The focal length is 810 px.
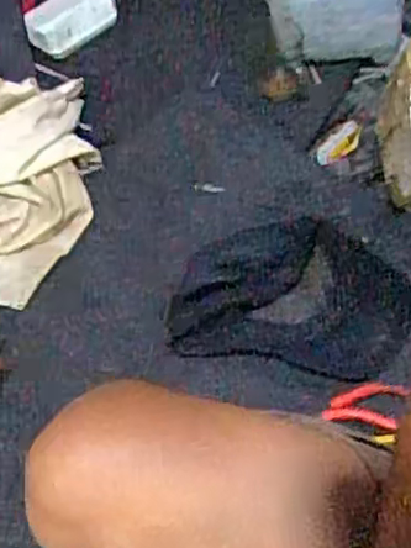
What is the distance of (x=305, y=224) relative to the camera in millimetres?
945

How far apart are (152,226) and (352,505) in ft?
2.198

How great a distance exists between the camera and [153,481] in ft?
1.418

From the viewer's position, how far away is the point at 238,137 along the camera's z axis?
3.586 feet

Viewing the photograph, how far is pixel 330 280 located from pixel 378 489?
481mm

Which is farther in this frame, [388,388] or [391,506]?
[388,388]

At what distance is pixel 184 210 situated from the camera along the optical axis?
109.3 cm

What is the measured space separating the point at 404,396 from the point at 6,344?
0.425 m

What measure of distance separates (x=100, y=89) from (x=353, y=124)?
1.109ft

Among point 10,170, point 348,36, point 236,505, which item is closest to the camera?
point 236,505

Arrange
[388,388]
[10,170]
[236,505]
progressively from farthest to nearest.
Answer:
1. [10,170]
2. [388,388]
3. [236,505]

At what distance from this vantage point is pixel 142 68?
114.6 centimetres

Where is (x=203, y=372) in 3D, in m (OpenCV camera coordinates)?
(-0.002, 0.104, 0.860)

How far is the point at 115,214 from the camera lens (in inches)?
41.40

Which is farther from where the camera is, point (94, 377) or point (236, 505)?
point (94, 377)

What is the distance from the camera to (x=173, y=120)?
43.35 inches

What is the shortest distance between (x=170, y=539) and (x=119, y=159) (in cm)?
72.4

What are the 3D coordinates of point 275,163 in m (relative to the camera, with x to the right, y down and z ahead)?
(0.097, -0.152, 1.117)

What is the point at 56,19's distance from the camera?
3.967 ft

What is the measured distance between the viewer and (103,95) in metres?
1.107

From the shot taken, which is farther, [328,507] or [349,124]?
[349,124]

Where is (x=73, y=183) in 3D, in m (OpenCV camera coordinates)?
(-0.160, -0.111, 1.025)

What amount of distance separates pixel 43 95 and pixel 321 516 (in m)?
0.753
